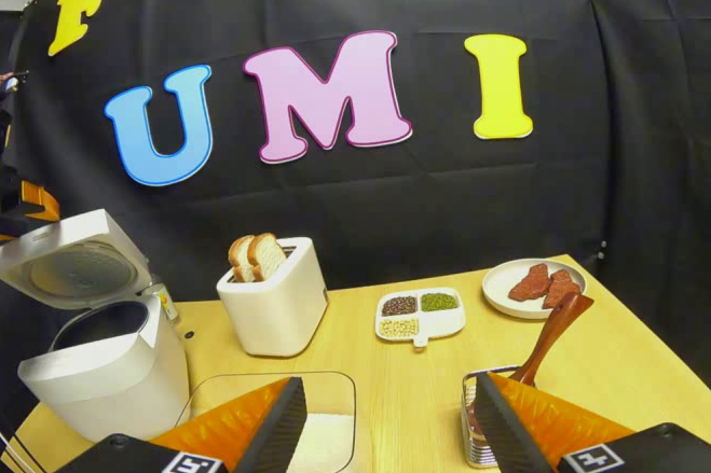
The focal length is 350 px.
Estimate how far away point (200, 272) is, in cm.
81.8
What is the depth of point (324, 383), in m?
0.363
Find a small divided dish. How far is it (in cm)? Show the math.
Position in the image: (420, 315)
Endpoints: (375, 324), (465, 313)
Span in pixels = √((465 - 375)² + (324 - 313)²) = 91 px
Real span ≈ 16.1 cm
Distance = focal length × real span / span in pixels = 350 × 16.1 / 91 = 61.9 cm
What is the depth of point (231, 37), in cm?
63.8
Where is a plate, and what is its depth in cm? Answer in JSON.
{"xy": [501, 283], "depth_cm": 66.3}
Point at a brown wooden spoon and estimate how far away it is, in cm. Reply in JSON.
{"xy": [551, 334], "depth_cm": 29.1}
